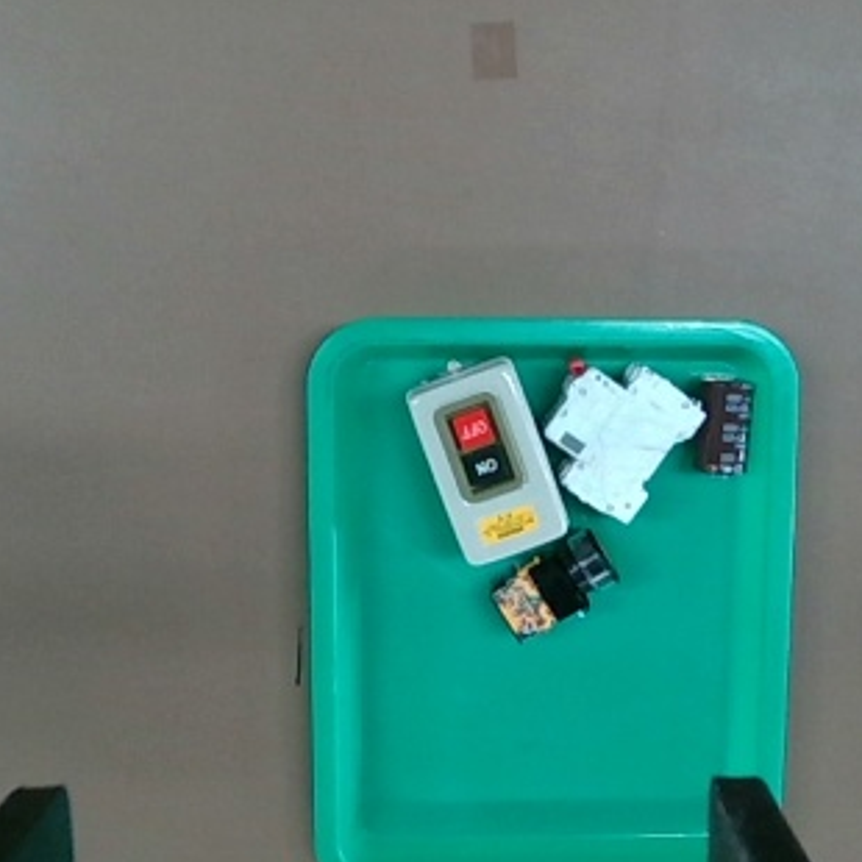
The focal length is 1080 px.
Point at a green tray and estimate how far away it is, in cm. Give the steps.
Pixel: (490, 766)
Edges: (312, 611), (788, 611)
Span in pixels = 788 − 312 = 476 px
Real span ≈ 26.4 cm
Depth = focal length × real span / span in pixels = 1080 × 26.4 / 476 = 59.9 cm
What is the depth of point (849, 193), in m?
0.590
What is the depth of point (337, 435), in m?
0.581
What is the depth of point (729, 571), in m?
0.614
